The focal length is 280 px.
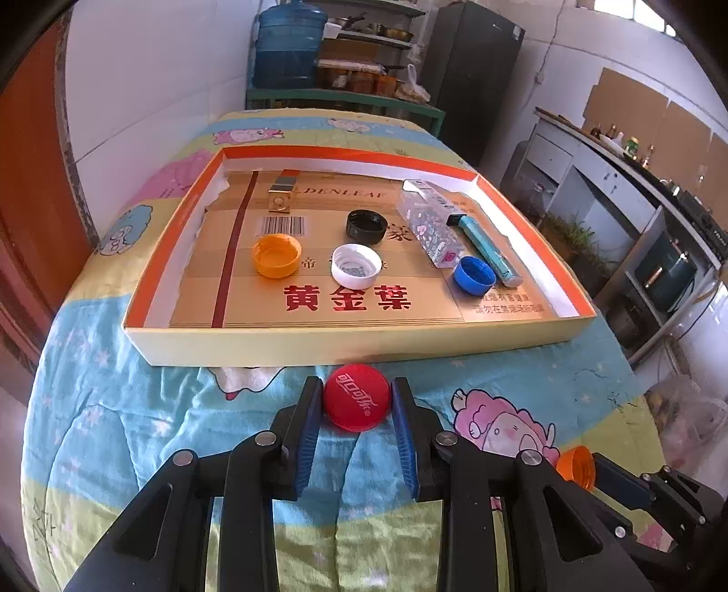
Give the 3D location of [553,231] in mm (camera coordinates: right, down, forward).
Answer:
(957, -396, 1098)

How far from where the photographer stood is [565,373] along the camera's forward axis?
16.2 centimetres

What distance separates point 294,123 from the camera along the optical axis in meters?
0.432

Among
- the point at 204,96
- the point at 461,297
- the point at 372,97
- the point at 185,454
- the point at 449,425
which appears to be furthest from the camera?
the point at 372,97

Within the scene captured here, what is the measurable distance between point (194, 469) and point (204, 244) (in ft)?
0.508

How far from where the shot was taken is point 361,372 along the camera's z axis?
0.122m

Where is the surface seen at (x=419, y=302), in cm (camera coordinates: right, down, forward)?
(3.9, -0.6, 17.7)

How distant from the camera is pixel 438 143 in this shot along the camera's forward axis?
506mm

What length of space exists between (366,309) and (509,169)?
6.425 ft

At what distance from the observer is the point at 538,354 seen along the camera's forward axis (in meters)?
0.168

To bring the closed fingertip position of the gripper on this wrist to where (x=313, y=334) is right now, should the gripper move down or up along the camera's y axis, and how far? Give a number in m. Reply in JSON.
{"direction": "up", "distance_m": 0.026}

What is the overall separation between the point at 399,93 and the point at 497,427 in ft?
4.141

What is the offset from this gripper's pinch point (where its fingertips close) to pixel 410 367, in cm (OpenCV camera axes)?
(2.7, -0.6, 1.5)

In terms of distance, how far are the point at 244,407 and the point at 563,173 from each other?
5.064ft

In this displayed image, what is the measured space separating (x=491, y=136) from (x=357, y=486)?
8.566ft

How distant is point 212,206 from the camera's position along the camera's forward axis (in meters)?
0.199

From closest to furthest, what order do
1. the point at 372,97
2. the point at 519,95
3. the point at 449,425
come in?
the point at 449,425 → the point at 372,97 → the point at 519,95

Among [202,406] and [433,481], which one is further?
[202,406]

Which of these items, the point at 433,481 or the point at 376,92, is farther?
the point at 376,92

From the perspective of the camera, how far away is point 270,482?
0.066m

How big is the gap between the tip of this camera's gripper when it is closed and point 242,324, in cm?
6.9

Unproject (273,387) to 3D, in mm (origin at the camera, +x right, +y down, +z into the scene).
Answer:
(-40, 35, 125)

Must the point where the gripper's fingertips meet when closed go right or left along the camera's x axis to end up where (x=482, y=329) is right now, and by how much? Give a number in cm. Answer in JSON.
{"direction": "right", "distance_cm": 6.3}

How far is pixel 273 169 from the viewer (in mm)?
258

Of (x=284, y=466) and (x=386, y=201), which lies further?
(x=386, y=201)

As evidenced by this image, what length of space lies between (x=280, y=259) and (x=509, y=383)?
0.160 meters

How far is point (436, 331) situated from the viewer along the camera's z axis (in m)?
0.126
